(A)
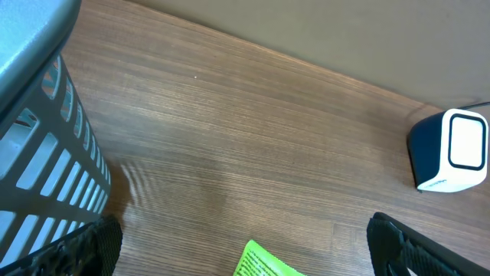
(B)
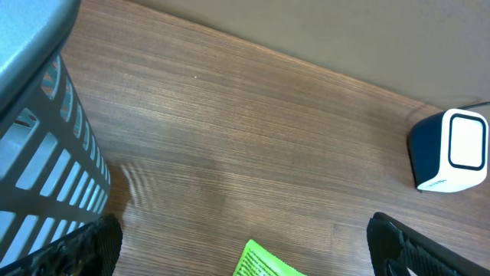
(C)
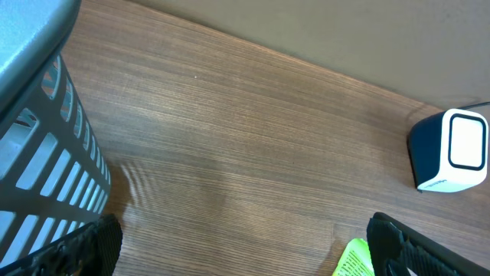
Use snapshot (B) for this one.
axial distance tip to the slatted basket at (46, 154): 40 millimetres
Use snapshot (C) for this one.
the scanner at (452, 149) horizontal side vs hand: right
